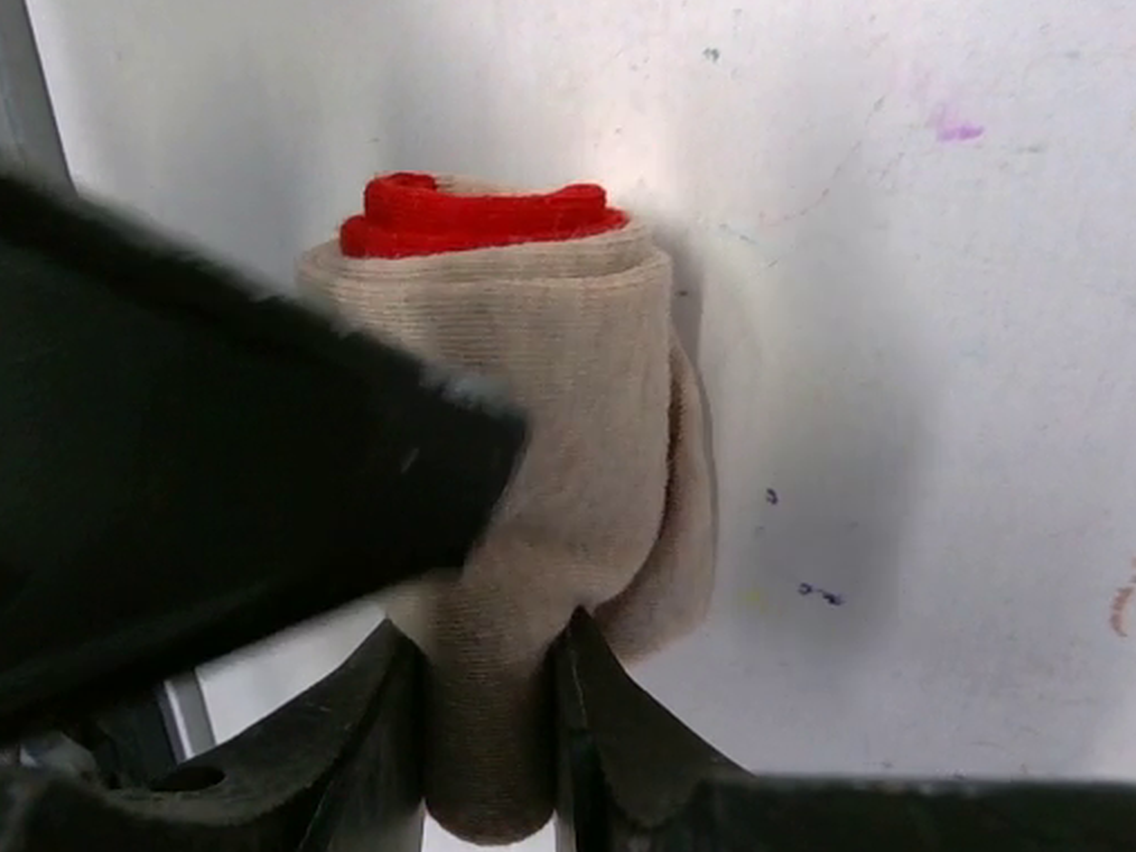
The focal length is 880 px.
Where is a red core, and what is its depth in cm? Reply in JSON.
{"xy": [478, 214], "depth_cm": 10.1}
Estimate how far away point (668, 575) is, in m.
0.136
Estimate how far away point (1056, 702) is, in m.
0.112
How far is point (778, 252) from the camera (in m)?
0.108
